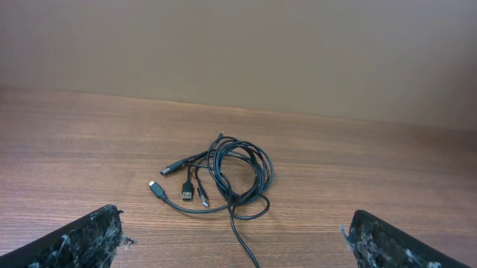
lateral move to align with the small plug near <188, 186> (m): left by 0.072
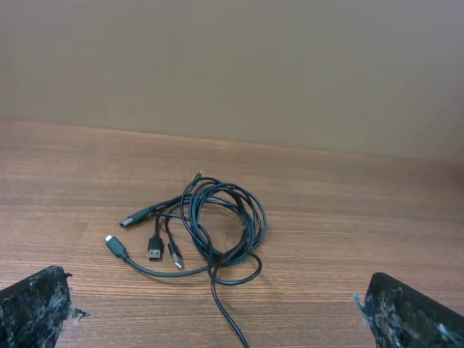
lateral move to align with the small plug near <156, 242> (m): left by 0.072
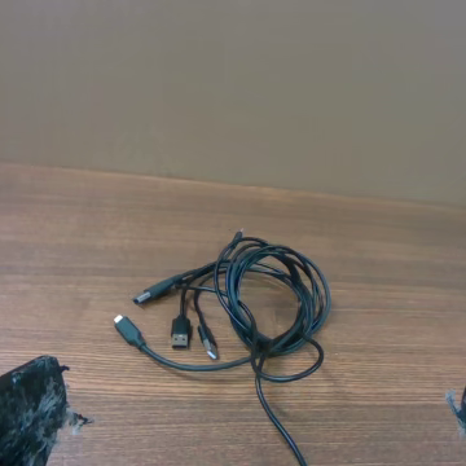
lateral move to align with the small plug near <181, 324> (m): left by 0.072
